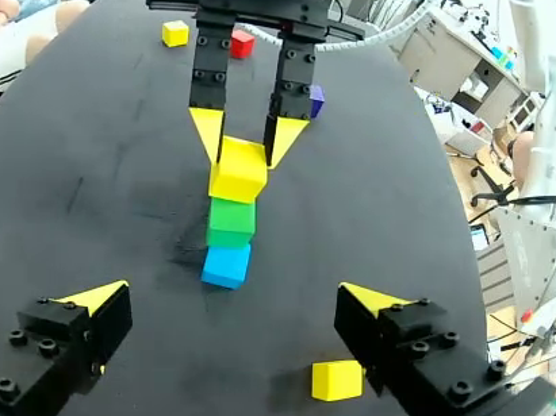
i need the depth for the spot at x=461, y=258
In inches, please. Just the number.
12.8
Taking the spot at x=310, y=304 as the reference, how far behind it is the spot at x=414, y=100 in depth? In inches, please. Just the number.
9.6
Which is the far one, the spot at x=138, y=147 or the spot at x=382, y=200?
spot at x=382, y=200
How far apart are the spot at x=310, y=304 and the spot at x=461, y=258 in real space, point to point? In inches, please. Just the number.
9.4
